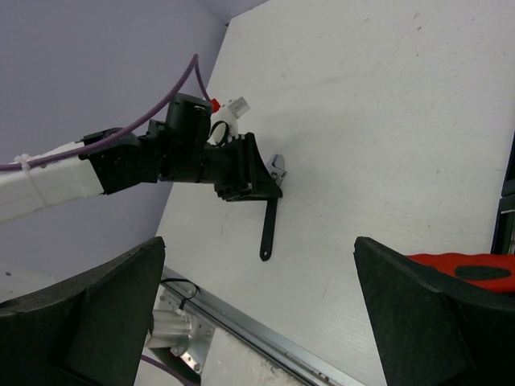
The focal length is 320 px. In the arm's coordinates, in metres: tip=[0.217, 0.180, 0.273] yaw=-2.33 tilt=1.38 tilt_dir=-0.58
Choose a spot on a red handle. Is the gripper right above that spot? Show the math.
Red handle: pixel (463, 266)
Spot straight below the gripper: (442, 304)
Error right in the picture: about 0.042 m
Error up in the picture: about 0.021 m
Picture right, in the arm's axes = (cos(yaw), sin(yaw)) = (cos(-2.33), sin(-2.33)) = (-0.688, -0.725)
Picture up, in the arm's axes = (-sin(yaw), cos(yaw)) = (0.725, -0.688)
Move = error right * picture right + error up * picture up = 0.042 * (-0.688, -0.725) + 0.021 * (0.725, -0.688) = (-0.014, -0.045) m
New position = tip + move = (0.217, 0.180) + (-0.014, -0.045) = (0.203, 0.135) m
Distance to move = sqrt((-0.014)^2 + (-0.045)^2) = 0.047 m
Lined up (within 0.02 m)? 0.047 >= 0.02, so no
